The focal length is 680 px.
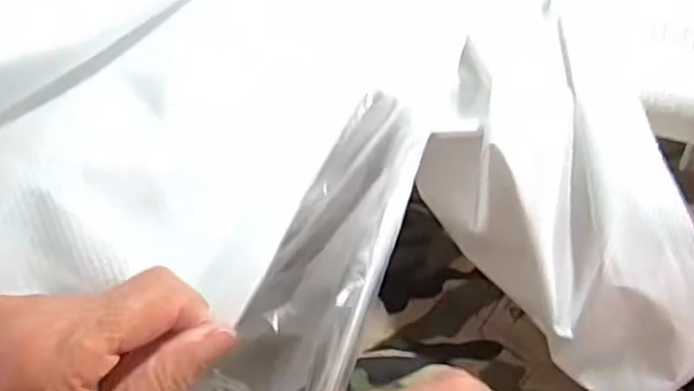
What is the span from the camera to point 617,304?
0.317m

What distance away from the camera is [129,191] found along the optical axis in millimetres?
267

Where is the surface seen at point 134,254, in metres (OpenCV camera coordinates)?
(-0.080, 0.022, 0.268)

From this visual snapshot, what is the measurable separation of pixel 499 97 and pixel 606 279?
9.9 cm

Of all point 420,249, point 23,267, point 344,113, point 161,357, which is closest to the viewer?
point 161,357

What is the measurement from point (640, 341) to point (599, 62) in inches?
5.51

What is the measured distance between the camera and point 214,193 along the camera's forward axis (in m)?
0.270

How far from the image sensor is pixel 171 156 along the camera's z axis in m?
0.270

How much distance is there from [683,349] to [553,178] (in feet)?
0.369

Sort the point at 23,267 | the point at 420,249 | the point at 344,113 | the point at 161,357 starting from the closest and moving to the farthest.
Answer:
the point at 161,357
the point at 23,267
the point at 344,113
the point at 420,249

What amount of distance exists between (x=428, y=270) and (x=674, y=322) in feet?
0.588

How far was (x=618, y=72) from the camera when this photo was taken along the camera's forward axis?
0.996 feet

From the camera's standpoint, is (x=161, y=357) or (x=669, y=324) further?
(x=669, y=324)

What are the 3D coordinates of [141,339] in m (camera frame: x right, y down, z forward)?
(-0.063, 0.045, 0.218)

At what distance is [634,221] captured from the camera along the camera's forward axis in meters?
0.298

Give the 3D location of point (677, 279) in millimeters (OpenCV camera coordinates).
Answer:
(155, 39, 306)

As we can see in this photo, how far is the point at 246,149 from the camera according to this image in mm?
275

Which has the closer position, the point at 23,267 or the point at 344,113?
the point at 23,267

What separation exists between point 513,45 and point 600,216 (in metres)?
0.088

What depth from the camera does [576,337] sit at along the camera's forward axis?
0.341 metres

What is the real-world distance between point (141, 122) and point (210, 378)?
10.5 cm

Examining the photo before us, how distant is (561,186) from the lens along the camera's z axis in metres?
0.315

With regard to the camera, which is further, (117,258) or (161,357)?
(117,258)
